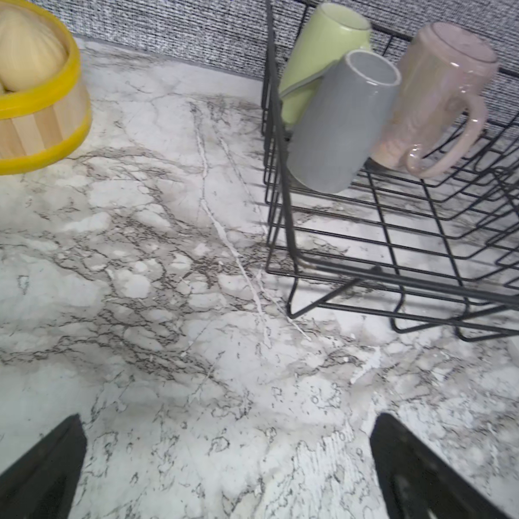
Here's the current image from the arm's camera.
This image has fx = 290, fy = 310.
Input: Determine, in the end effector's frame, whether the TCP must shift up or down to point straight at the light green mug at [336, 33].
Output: Up
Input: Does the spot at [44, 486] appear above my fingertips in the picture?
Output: No
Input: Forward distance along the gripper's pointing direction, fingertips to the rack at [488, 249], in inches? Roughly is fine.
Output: 11 in
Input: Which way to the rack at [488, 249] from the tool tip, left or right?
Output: Right
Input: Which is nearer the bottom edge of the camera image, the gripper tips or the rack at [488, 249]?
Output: The gripper tips
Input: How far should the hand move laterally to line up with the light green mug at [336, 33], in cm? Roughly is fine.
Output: Right by 11 cm
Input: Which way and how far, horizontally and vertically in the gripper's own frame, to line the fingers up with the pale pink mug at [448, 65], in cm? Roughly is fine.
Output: Right by 21 cm and up by 12 cm
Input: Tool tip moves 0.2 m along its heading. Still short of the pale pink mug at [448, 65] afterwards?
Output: Yes
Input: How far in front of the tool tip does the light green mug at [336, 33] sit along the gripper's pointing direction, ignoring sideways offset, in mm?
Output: 273 mm
